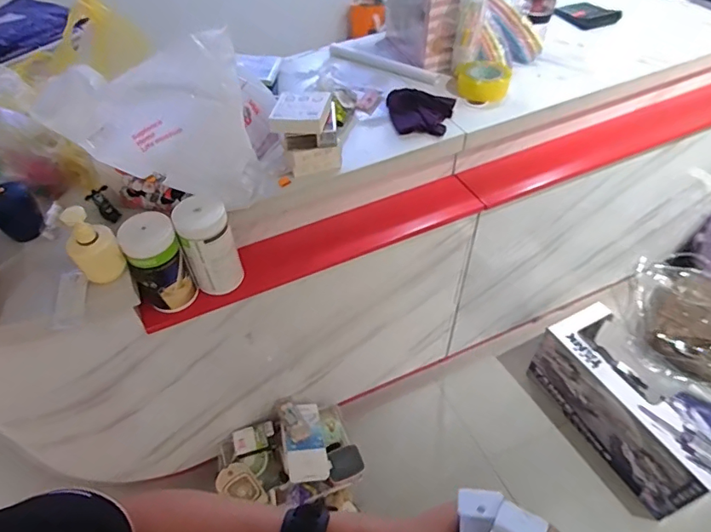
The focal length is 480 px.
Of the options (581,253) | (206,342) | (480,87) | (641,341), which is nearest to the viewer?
(206,342)

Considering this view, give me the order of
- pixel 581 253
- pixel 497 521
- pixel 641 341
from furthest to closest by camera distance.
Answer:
1. pixel 641 341
2. pixel 581 253
3. pixel 497 521

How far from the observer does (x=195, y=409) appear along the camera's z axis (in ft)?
3.81

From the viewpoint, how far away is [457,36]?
1.25m

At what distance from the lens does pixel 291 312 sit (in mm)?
1082

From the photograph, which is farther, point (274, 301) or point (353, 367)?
point (353, 367)

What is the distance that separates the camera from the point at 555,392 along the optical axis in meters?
1.64

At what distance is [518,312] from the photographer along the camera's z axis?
174.4cm

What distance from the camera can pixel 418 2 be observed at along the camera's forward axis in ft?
4.34

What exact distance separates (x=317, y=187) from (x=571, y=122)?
0.77 metres

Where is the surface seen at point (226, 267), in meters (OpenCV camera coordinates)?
(-0.246, 0.004, 0.897)

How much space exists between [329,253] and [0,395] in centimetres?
73.2

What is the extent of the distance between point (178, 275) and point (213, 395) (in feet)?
1.39

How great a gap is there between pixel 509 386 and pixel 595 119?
2.783ft

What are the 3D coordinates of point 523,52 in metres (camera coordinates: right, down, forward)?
(0.454, -0.583, 1.369)

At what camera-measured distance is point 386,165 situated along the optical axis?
107.5 cm

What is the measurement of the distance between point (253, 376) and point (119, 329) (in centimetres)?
41.5

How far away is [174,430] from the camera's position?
1.19 metres

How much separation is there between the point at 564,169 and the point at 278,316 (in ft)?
2.76

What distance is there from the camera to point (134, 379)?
0.98 m

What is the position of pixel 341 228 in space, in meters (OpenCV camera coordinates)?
(-0.033, -0.083, 1.081)

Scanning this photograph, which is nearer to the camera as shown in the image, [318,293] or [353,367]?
[318,293]
